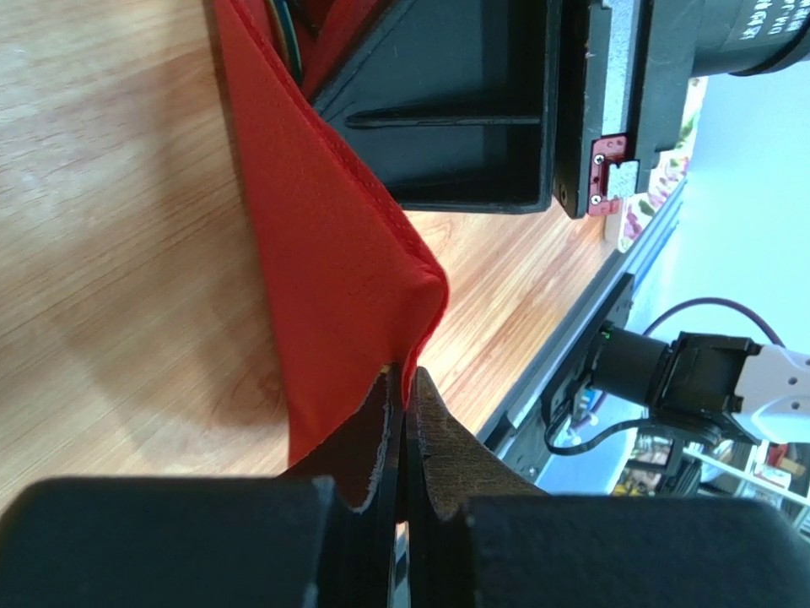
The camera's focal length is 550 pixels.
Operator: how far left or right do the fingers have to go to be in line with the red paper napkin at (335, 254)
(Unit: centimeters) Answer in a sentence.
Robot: Measured left/right from the fingertips, the red paper napkin at (335, 254) sits 1.7 cm to the left.
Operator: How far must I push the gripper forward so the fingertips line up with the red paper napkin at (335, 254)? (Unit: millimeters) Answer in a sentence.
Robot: In the pointing direction, the distance still to close between the jaws and the red paper napkin at (335, 254) is 15 mm.
